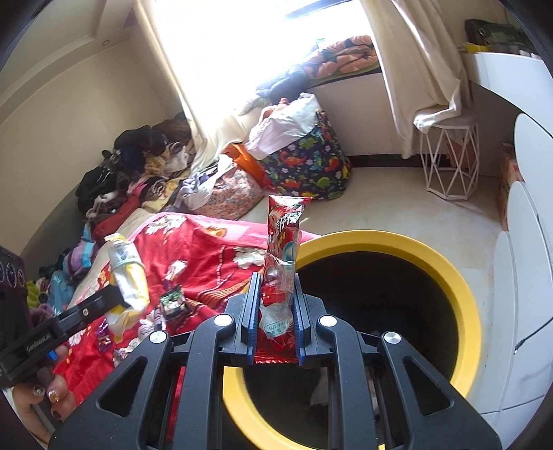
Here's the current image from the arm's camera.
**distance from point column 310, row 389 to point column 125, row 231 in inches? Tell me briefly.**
Point column 125, row 231 lies at a distance from point column 310, row 389 of about 52.8 in.

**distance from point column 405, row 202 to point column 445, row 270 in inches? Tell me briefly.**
Point column 445, row 270 lies at a distance from point column 405, row 202 of about 38.9 in.

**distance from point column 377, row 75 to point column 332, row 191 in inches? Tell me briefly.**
Point column 332, row 191 lies at a distance from point column 377, row 75 of about 31.1 in.

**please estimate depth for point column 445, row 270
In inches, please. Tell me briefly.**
Point column 445, row 270 appears at a camera distance of 6.8 in.

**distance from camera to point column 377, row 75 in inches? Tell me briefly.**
From the viewpoint of this photo, point column 377, row 75 is 34.7 in away.

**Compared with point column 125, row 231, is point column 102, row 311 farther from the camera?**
nope

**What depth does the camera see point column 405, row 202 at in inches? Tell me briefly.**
The z-distance from the camera to point column 405, row 202 is 39.1 in.

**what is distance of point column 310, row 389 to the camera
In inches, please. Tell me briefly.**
The z-distance from the camera to point column 310, row 389 is 11.8 in.

